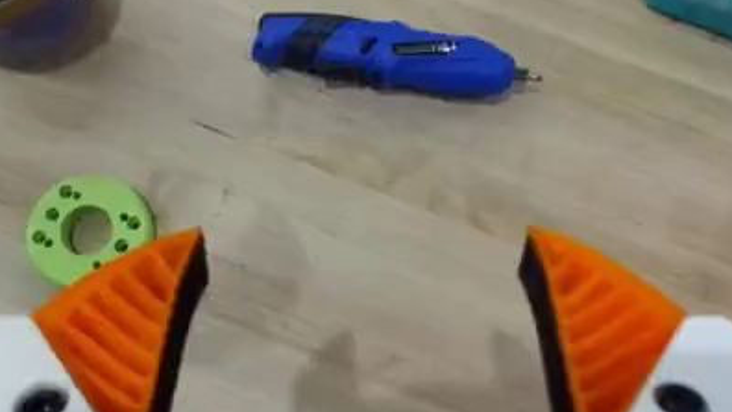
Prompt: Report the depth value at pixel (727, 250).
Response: about 55.4 cm

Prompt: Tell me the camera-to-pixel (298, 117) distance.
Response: about 55.5 cm

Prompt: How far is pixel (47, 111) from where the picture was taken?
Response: about 54.2 cm

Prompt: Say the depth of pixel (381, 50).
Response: about 52.7 cm

